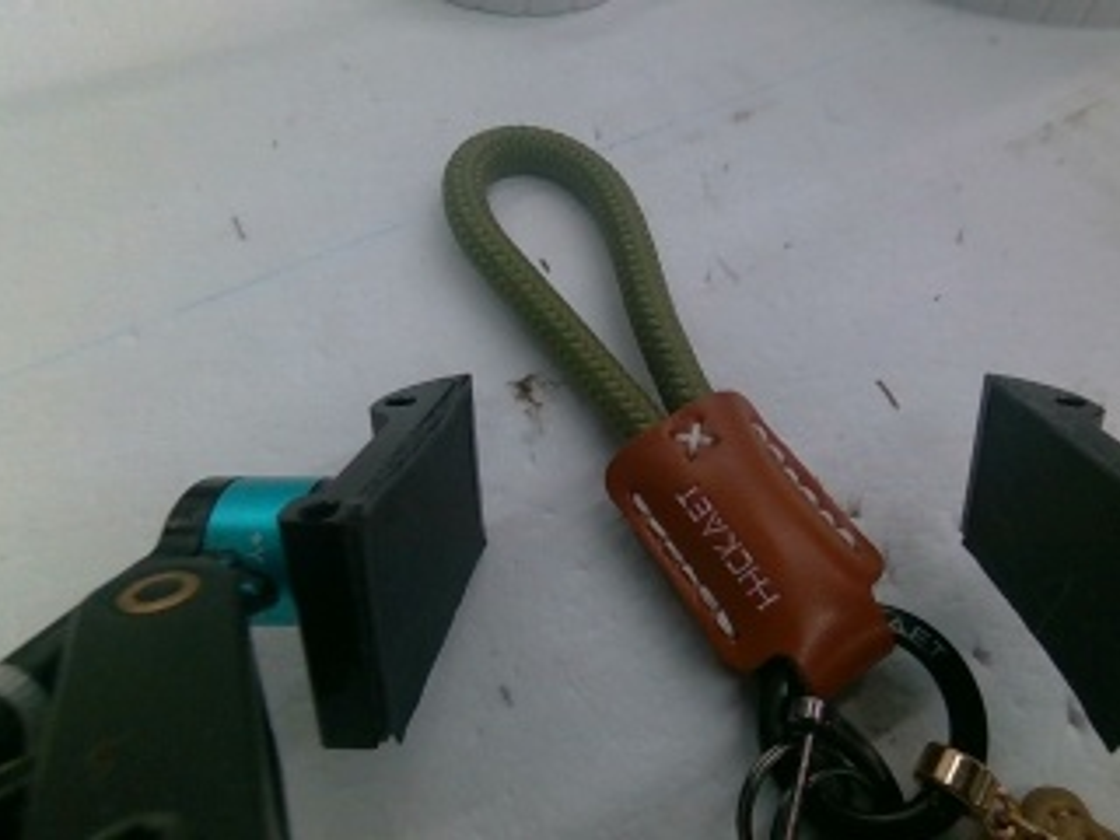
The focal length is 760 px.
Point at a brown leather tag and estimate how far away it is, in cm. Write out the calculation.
Position in the image: (768, 561)
Edge pixels: (672, 418), (851, 681)
Apparent size = √((851 - 672)² + (681 - 418)²) = 318 px
Physical size ≈ 4.0 cm
Depth = focal length × physical size / apparent size = 760 × 4.0 / 318 = 9.6 cm
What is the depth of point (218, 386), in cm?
11.3
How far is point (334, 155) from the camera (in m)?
0.137
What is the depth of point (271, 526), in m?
0.069
